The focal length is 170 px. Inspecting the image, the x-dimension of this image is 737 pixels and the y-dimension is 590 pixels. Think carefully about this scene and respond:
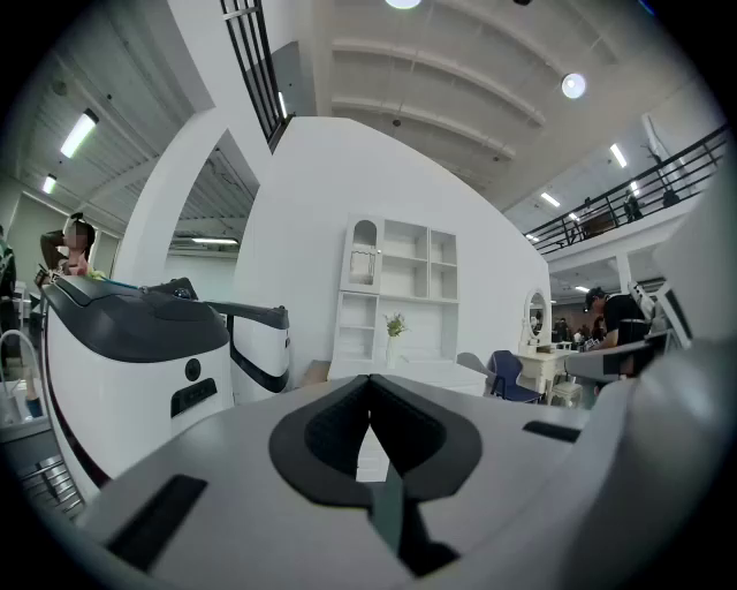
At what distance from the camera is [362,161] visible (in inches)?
66.30

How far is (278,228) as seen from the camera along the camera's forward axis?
4.912 ft

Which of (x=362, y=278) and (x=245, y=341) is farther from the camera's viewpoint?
(x=362, y=278)

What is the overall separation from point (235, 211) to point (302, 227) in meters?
2.001

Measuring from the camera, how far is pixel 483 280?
1700 millimetres

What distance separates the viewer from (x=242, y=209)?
92.53 inches

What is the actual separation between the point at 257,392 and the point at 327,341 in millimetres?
713

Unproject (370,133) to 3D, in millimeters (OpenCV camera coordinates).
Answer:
(41, -2063, 1774)

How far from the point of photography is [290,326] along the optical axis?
1404 mm

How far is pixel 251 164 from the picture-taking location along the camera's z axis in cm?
130.8

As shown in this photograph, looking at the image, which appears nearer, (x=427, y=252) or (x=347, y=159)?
(x=427, y=252)

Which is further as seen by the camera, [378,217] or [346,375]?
[378,217]

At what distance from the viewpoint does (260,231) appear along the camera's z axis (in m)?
1.480

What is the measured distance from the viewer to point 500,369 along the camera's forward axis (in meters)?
1.463

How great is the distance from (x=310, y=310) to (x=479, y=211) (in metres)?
2.247

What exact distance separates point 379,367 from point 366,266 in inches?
28.21

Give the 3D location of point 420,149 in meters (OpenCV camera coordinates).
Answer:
(1.313, -3.522, 3.441)

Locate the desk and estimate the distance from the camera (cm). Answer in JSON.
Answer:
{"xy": [432, 371], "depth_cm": 106.8}
